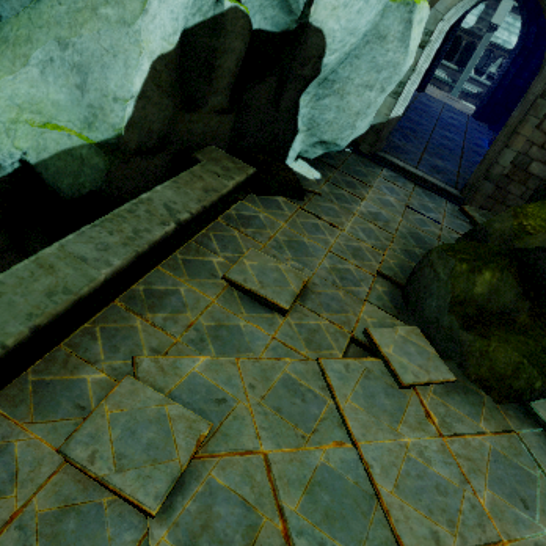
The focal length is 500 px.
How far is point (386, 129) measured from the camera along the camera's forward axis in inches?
516

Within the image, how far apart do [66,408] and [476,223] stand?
1032 cm

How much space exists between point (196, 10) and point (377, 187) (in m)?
6.31

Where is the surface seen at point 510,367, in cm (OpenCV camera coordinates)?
(346, 136, 744)

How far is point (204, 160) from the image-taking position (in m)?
8.23

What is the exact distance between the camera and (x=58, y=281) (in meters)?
5.04

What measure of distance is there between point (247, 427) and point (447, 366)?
347 centimetres

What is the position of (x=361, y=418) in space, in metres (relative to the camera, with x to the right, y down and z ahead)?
(1.04, 1.69, 6.04)

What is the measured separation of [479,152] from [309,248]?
38.6 feet

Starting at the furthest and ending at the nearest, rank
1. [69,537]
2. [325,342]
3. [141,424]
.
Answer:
1. [325,342]
2. [141,424]
3. [69,537]

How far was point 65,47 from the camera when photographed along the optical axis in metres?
6.88

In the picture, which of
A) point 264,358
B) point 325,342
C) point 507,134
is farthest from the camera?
point 507,134

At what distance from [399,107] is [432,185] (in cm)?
224

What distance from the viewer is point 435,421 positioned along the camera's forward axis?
6.43 metres

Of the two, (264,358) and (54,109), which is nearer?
(264,358)

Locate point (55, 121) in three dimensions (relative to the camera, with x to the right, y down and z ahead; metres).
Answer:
(-3.19, -2.23, 7.21)

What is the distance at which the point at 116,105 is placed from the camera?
6984 millimetres

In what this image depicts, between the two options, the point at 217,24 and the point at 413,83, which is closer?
the point at 217,24

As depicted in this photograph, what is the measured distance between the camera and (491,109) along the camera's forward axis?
21.9m

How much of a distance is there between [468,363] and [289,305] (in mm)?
2776

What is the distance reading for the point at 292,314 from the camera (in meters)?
7.20

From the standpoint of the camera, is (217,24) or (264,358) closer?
(264,358)

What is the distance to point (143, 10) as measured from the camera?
651cm
